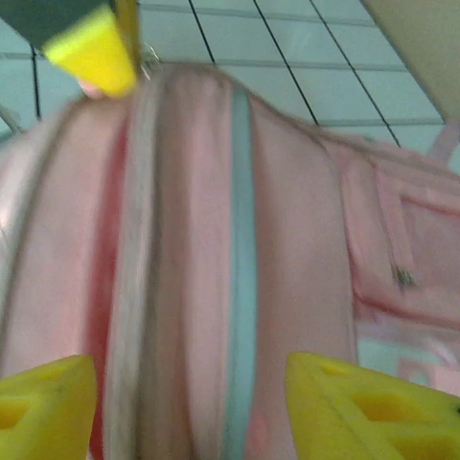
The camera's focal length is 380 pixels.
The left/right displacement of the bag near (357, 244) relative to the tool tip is one hundred nine millimetres right.
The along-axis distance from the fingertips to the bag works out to one hundred forty-two millimetres.
